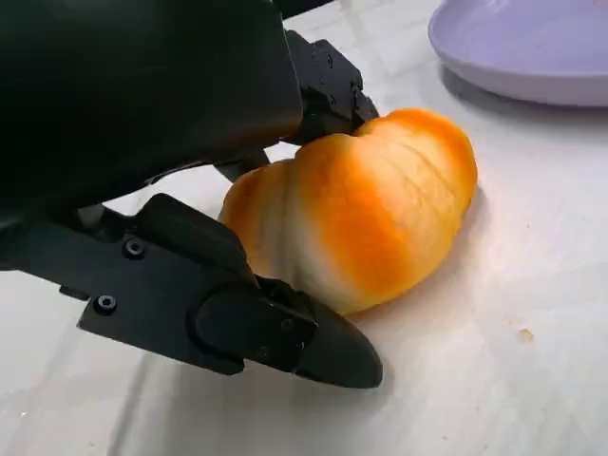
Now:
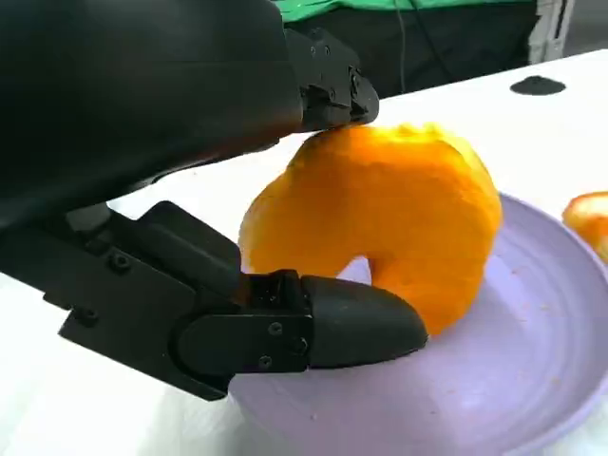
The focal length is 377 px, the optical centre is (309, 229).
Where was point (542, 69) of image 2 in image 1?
out of view
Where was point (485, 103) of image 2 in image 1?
out of view
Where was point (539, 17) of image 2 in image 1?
out of view
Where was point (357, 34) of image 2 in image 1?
out of view
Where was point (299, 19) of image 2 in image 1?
out of view
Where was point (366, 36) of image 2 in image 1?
out of view
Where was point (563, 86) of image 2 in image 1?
out of view
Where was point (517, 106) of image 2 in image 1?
out of view
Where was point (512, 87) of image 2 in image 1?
out of view
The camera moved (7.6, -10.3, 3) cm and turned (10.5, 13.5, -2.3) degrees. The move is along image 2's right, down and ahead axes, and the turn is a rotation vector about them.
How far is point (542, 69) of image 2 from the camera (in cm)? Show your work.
In image 1: out of view, so can't triangulate
Estimated depth ~ 50.5 cm
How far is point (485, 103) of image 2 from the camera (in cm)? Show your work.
In image 1: out of view, so can't triangulate
Estimated depth ~ 44.5 cm
